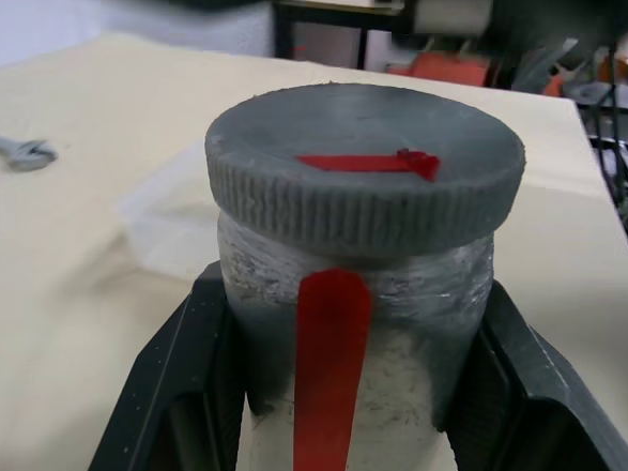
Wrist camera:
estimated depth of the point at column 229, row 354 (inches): 3
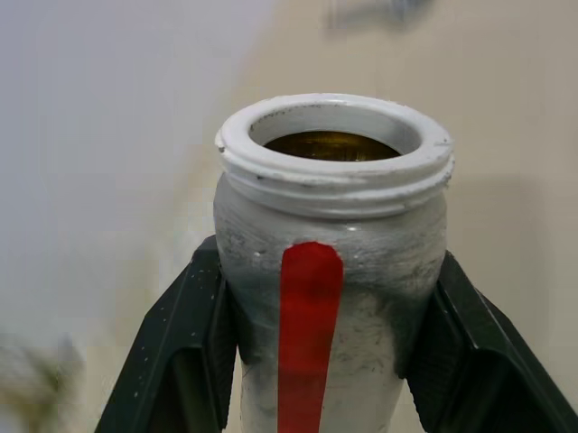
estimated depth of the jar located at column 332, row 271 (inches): 2
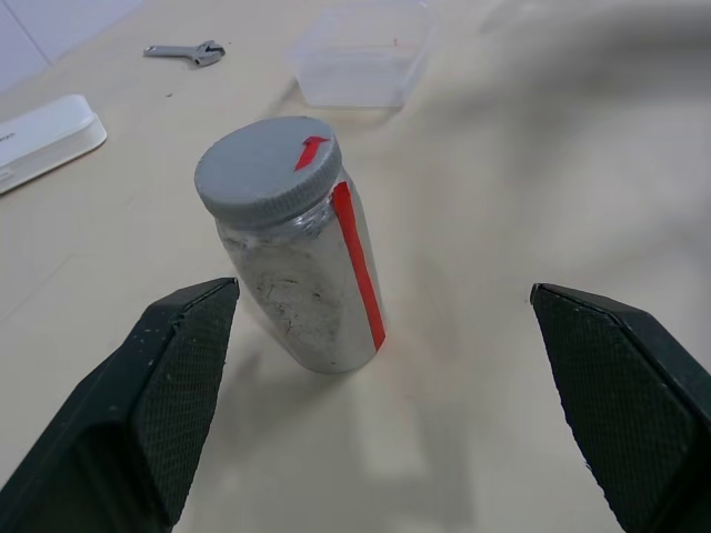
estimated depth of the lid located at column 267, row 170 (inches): 5
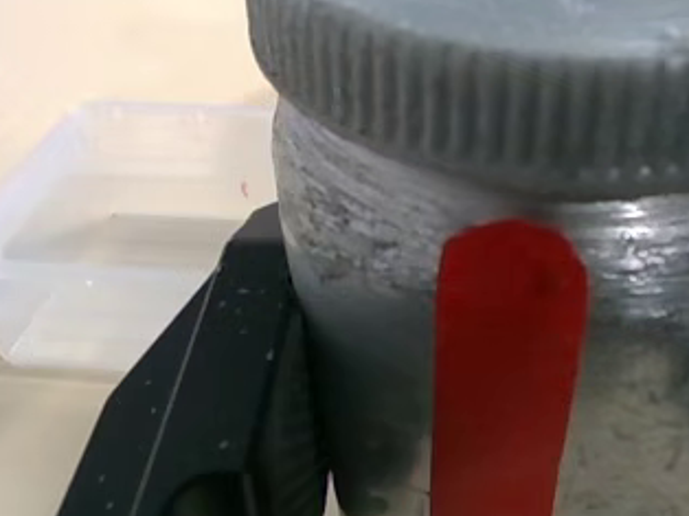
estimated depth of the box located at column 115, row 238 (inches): 13
